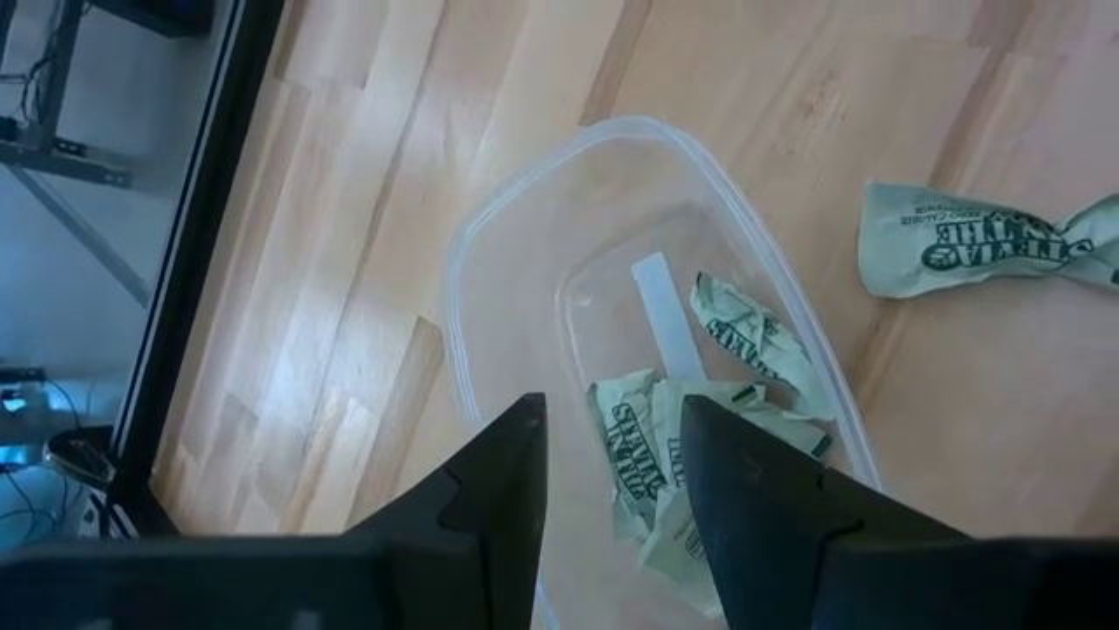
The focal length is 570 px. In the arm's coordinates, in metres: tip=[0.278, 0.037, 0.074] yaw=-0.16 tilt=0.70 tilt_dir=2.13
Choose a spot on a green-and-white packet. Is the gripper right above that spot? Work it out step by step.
Green-and-white packet: pixel (740, 322)
Going straight down, the gripper lands at: (716, 416)
Offset right in the picture ≈ 0.013 m
Offset up in the picture ≈ 0.025 m
Picture right, in the arm's axes = (cos(yaw), sin(yaw)) = (cos(-0.16), sin(-0.16)) = (0.987, -0.159)
Picture up, in the arm's axes = (-sin(yaw), cos(yaw)) = (0.159, 0.987)
Move = offset right × picture right + offset up × picture up = 0.013 × (0.987, -0.159) + 0.025 × (0.159, 0.987) = (0.017, 0.023) m
Target = tip + move = (0.278, 0.037) + (0.017, 0.023) = (0.295, 0.060) m
Distance to move = √(0.017² + 0.023²) = 0.029 m
Lined up (within 0.02 m)? 0.029 ≥ 0.02, so no
